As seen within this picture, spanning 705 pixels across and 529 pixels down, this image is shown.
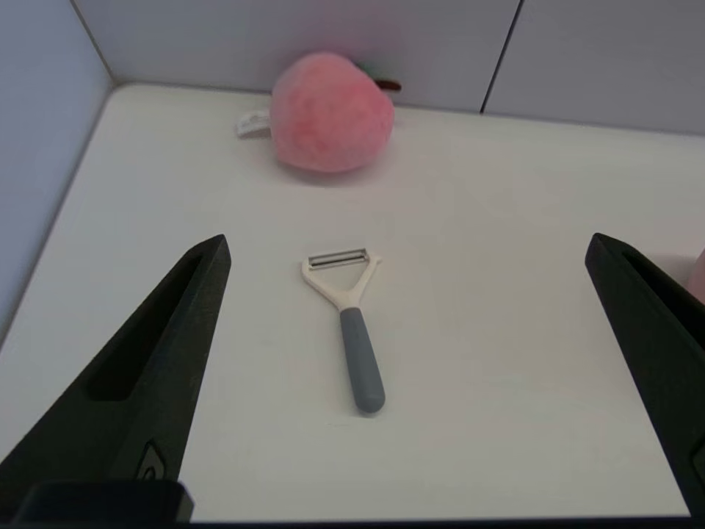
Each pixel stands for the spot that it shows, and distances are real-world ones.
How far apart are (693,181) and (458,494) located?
1.374 feet

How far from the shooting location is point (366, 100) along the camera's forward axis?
0.43 metres

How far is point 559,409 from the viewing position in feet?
1.23

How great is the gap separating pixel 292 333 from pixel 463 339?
5.74 inches

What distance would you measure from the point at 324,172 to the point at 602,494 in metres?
0.37

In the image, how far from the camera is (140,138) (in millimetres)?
501

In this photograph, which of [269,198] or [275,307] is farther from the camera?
[269,198]

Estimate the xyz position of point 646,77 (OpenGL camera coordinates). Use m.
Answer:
(0.304, 0.193, -0.472)

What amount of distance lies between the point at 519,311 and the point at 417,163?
0.19 m

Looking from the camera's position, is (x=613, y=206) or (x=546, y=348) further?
(x=613, y=206)

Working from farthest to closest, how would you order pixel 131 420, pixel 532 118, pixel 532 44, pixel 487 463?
pixel 532 118 > pixel 532 44 > pixel 487 463 > pixel 131 420

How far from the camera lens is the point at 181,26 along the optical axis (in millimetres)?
472

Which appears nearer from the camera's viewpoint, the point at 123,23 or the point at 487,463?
the point at 487,463

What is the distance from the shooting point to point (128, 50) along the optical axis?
500mm

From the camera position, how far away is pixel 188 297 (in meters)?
0.10

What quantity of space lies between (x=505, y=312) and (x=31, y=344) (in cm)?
39.9

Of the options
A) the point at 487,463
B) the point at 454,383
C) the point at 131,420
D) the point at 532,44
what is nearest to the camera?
the point at 131,420

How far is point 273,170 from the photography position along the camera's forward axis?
19.09 inches

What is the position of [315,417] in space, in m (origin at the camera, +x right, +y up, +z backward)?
(-0.029, -0.120, -0.371)

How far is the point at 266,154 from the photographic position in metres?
0.49

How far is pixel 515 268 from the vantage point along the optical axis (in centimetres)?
43.7

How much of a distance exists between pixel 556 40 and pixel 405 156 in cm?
18.1

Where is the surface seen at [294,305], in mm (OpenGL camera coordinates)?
(-50, -36, -416)
